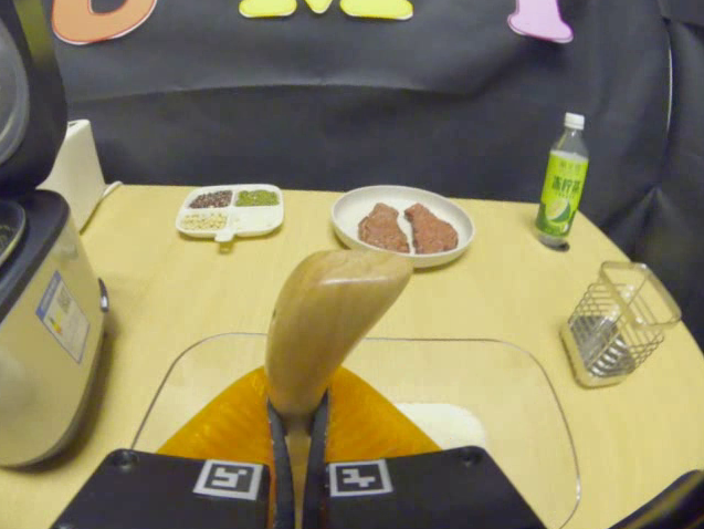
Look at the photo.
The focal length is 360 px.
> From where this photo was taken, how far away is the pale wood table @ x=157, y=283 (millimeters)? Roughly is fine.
359
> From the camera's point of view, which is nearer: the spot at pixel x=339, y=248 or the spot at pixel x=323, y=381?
spot at pixel x=323, y=381
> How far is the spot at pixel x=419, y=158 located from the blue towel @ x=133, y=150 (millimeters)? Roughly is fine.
No blue towel visible.
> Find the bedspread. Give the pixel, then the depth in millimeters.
Not visible.
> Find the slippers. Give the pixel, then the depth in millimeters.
Not in the image.
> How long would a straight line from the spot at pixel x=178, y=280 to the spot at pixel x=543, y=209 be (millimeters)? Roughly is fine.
526
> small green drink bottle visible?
Yep.
